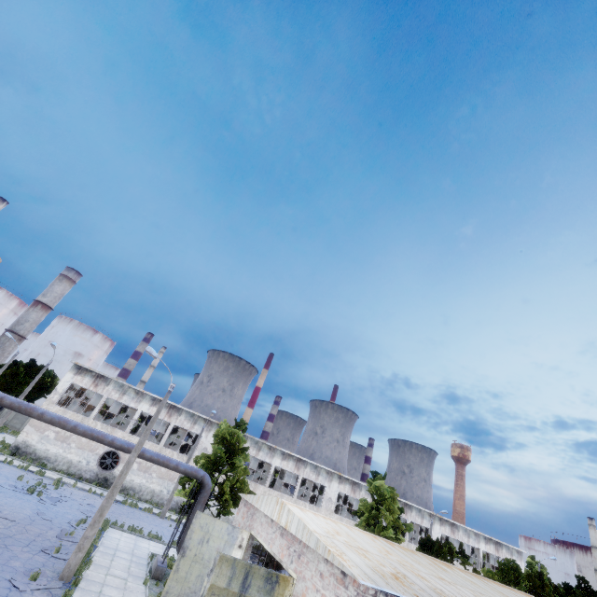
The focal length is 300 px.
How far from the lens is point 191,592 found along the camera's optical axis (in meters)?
13.1

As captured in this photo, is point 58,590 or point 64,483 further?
point 64,483

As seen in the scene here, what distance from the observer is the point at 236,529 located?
14336mm

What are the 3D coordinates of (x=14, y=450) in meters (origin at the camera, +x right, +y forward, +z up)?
(-28.43, 29.88, -15.17)

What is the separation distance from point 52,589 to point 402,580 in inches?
545

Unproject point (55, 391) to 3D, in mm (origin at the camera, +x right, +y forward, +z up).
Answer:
(-26788, 32906, -10232)

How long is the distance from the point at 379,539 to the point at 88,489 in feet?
97.7

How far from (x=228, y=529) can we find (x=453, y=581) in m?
9.73

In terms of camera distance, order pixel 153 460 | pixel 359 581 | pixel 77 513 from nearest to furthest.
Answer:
pixel 359 581 < pixel 153 460 < pixel 77 513

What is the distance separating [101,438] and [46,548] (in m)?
5.08

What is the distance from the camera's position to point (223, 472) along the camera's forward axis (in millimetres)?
20406

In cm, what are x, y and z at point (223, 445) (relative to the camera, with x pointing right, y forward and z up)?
(-571, 2270, -1117)

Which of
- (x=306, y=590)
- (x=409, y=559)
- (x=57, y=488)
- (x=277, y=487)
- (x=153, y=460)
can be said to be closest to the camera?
(x=306, y=590)

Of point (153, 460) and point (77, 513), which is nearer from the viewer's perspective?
point (153, 460)

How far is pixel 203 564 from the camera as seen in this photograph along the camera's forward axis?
44.6 feet

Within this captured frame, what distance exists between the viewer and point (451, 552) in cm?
2536

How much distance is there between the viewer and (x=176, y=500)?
3338cm

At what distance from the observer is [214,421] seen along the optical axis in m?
37.6

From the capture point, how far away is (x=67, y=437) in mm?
31828

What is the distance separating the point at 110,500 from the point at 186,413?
23.6 m

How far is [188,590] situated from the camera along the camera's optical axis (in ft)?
43.0

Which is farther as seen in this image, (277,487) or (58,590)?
(277,487)

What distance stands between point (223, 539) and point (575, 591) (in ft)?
133
